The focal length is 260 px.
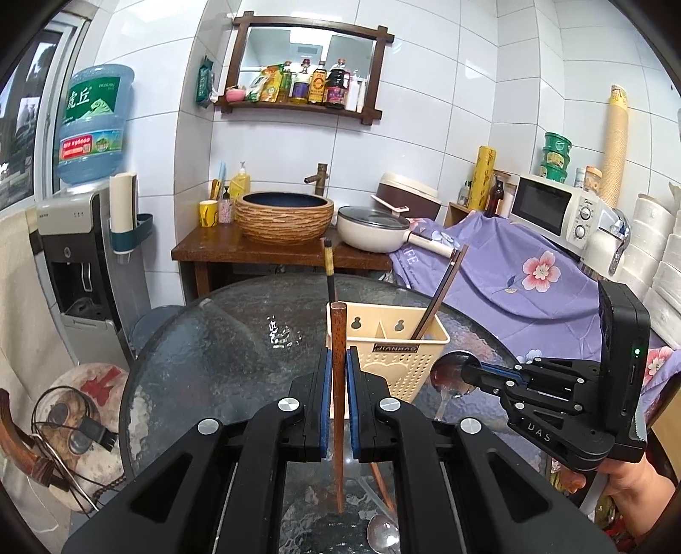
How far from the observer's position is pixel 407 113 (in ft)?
3.555

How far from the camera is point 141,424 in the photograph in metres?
0.250

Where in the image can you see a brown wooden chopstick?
(339, 409)

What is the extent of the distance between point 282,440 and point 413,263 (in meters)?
0.936

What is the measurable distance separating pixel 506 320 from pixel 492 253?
12.82 inches

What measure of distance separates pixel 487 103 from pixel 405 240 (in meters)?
1.107

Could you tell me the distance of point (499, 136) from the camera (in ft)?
3.602

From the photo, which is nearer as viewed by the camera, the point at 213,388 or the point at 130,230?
the point at 213,388

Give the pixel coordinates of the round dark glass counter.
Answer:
[221,341]

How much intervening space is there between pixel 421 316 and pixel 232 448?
0.314 meters

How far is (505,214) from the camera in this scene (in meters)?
1.037

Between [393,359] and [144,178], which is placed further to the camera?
[144,178]

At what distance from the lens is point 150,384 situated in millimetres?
317

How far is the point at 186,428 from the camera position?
27.5 centimetres

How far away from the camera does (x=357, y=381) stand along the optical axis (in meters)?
0.095

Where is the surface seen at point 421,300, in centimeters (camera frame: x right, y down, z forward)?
(22.6, 3.9, 70.4)

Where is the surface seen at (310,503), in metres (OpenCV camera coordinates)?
(-0.035, 0.251, 0.224)

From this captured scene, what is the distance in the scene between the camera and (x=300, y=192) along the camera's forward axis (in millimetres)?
1208
